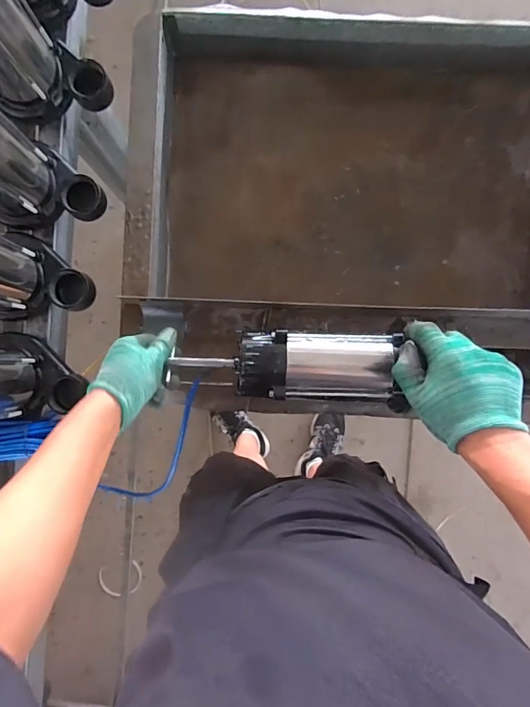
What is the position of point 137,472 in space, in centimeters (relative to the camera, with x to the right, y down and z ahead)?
(-40.3, 37.9, 128.1)

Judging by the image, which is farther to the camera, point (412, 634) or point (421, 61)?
point (421, 61)

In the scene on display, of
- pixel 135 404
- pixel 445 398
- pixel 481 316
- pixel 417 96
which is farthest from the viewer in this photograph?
pixel 417 96

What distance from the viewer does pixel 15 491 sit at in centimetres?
34.3

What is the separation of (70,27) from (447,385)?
0.72m

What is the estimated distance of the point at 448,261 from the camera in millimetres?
706

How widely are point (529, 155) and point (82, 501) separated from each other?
0.85m

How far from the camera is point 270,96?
745 millimetres

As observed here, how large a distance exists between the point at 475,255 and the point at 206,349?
48.0 cm

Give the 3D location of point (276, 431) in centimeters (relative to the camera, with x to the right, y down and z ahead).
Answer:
(3.7, 26.6, 138.8)

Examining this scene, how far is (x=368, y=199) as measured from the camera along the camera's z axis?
2.432ft

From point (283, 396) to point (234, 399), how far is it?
0.11 metres

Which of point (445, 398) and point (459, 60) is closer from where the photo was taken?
point (445, 398)

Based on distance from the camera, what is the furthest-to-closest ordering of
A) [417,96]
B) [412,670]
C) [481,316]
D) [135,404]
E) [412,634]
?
[417,96] > [481,316] > [135,404] > [412,634] > [412,670]

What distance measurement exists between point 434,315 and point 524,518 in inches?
12.12

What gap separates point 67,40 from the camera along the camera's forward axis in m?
0.61

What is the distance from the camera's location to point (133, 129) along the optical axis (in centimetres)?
60.8

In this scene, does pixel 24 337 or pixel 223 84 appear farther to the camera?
pixel 223 84

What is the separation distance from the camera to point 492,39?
637mm

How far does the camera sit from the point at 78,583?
1583mm

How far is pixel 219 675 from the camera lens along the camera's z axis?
21.1 cm

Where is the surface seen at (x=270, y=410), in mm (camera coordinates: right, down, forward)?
(7, 85, 596)

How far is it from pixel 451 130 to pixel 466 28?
13.5 centimetres
